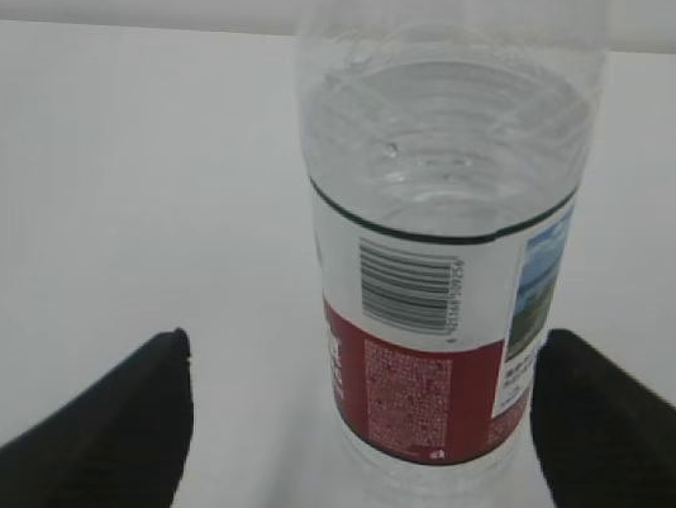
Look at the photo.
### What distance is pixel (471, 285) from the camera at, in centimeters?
I'd say 13.0 cm.

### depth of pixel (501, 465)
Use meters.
0.208 m from the camera.

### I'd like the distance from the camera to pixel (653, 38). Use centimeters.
42.2 cm.

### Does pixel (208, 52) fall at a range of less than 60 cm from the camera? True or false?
True.

